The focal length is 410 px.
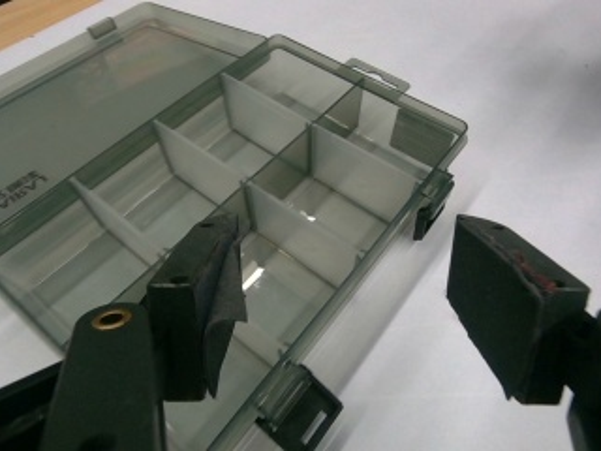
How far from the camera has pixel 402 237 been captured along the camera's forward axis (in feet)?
0.715

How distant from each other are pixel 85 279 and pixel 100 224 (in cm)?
2.9

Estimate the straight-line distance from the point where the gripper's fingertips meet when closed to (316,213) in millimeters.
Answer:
113

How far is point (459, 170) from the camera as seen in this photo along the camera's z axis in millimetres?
245

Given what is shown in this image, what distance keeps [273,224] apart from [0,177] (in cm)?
16.3

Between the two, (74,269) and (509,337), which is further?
(74,269)

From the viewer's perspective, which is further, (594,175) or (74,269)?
(594,175)

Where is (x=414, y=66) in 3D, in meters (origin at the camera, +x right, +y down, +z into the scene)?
(0.084, -0.118, 0.300)

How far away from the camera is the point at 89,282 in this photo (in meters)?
0.201

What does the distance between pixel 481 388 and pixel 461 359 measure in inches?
0.55

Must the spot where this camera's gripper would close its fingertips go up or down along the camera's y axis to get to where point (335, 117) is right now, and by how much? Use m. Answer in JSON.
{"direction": "up", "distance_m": 0.066}

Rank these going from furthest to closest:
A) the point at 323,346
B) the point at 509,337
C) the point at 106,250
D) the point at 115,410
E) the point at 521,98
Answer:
the point at 521,98, the point at 106,250, the point at 323,346, the point at 509,337, the point at 115,410

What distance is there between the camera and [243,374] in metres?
0.177

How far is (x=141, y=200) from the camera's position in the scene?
0.748 ft

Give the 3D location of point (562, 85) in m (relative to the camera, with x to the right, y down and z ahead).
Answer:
(0.192, -0.102, 0.293)

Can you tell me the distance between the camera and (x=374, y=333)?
0.620 feet

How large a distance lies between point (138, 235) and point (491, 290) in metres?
0.143

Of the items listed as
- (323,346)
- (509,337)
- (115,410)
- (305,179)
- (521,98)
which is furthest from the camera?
(521,98)

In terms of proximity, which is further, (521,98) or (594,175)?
(521,98)

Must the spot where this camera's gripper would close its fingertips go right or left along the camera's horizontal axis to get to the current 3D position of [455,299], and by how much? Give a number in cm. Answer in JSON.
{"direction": "right", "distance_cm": 2.5}

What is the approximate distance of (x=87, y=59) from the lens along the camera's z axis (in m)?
0.292

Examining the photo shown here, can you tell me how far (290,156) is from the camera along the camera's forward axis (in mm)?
206

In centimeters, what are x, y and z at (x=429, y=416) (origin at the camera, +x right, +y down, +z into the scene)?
(5.4, 8.0, 17.0)

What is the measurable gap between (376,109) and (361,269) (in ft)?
0.365

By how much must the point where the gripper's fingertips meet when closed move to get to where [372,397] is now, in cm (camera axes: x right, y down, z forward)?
(2.0, 6.6, 6.0)

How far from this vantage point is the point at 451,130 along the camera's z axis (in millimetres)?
213

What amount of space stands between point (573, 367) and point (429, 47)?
0.301m
